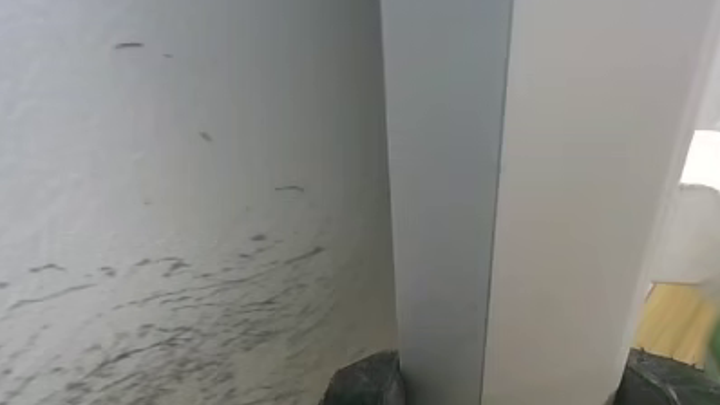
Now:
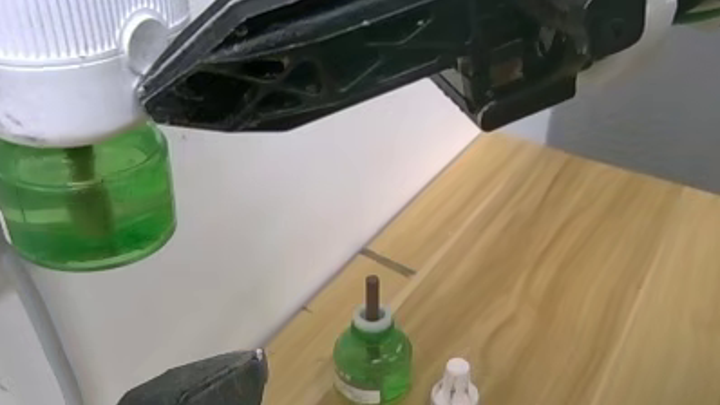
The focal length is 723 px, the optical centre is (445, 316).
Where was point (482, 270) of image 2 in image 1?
out of view
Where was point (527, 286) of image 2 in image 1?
out of view
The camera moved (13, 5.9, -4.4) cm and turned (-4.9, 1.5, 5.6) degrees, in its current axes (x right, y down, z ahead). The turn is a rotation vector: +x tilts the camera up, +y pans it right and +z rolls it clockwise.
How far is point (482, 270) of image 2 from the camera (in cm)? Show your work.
Same point in image 1: out of view, so can't triangulate
Depth ≈ 52.0 cm
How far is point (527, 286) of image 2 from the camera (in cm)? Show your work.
Same point in image 1: out of view, so can't triangulate
Depth ≈ 51.4 cm
